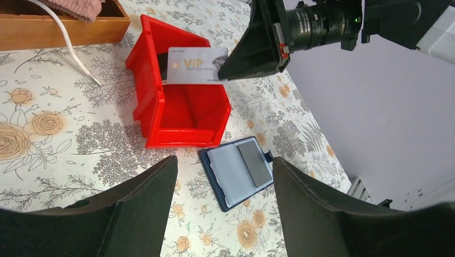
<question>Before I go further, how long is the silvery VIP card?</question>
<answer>7.6 cm</answer>
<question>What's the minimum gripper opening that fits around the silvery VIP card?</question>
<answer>5.3 cm</answer>
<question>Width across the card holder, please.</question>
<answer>10.0 cm</answer>
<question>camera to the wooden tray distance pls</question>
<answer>25.5 cm</answer>
